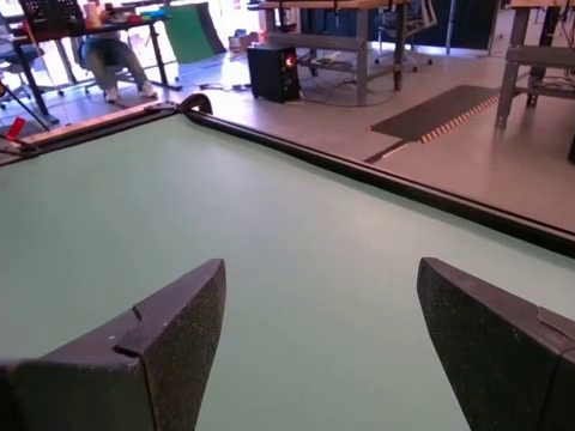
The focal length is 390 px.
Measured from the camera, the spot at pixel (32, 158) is 26.6 inches away.
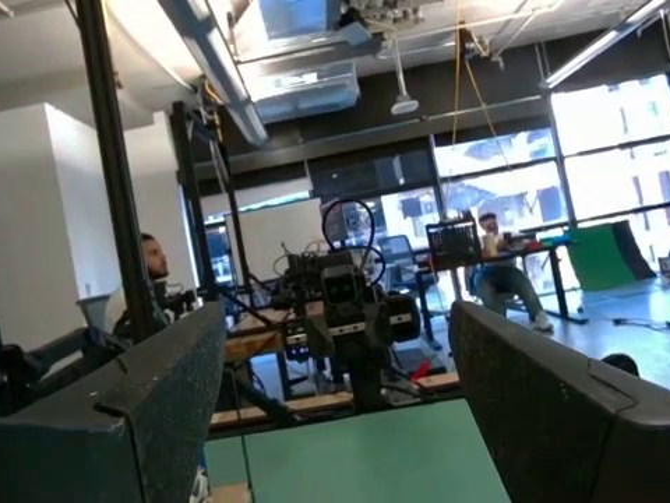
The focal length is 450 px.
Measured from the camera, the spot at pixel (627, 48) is 175.5 inches away.
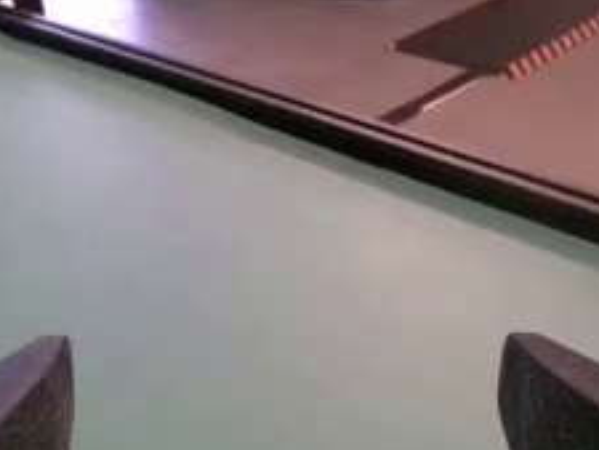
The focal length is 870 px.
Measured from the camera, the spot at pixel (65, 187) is 19.9 inches away.
